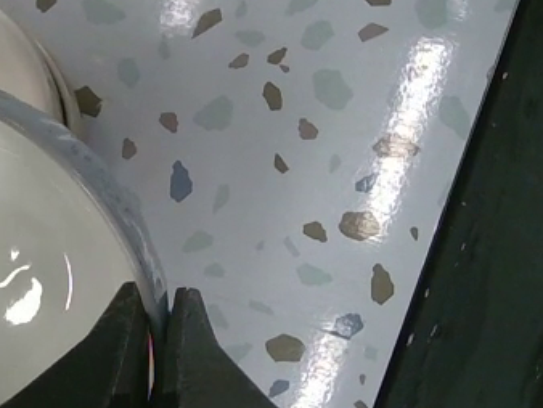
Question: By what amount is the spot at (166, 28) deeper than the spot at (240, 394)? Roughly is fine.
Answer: about 21 cm

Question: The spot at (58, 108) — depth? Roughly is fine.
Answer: about 22 cm

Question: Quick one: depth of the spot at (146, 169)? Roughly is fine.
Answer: about 30 cm

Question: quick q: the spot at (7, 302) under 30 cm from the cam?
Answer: yes

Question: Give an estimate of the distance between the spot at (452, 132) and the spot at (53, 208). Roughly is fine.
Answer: about 21 cm

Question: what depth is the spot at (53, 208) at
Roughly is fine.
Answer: about 15 cm

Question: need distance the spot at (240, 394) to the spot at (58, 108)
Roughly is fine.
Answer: about 17 cm

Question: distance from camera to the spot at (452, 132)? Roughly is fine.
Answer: about 30 cm

